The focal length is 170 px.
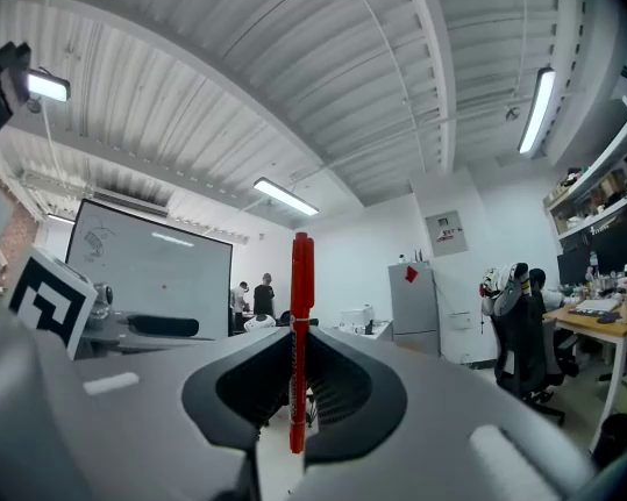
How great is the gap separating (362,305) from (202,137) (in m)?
3.105

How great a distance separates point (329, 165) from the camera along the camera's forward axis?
183.9 centimetres

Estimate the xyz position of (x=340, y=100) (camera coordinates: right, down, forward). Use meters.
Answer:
(0.265, -1.343, 1.284)

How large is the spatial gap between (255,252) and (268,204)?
195.6 centimetres

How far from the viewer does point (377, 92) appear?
3.920ft

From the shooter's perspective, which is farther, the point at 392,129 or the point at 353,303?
the point at 353,303

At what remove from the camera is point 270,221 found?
3.367 metres

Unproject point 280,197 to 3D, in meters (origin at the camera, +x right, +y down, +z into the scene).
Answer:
(-0.402, -0.668, 2.108)

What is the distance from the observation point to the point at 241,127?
145.4cm

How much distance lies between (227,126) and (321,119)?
0.948 meters

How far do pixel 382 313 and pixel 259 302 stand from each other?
237.1 cm

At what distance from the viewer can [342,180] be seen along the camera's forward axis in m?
2.257

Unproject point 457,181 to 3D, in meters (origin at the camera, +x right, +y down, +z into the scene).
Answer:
(2.021, -0.924, 1.996)

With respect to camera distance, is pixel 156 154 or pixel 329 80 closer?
pixel 329 80

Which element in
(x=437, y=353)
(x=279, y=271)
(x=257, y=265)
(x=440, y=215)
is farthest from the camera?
(x=257, y=265)

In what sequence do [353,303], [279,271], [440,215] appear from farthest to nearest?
[279,271] > [353,303] > [440,215]

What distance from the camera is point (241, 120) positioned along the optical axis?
54.06 inches

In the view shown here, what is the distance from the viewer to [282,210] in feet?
11.079

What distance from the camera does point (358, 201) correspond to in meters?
2.765

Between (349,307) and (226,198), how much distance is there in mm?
2699

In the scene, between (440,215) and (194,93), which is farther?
(440,215)

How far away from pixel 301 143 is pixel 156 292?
5.700ft

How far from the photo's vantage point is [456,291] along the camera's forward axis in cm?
186.4
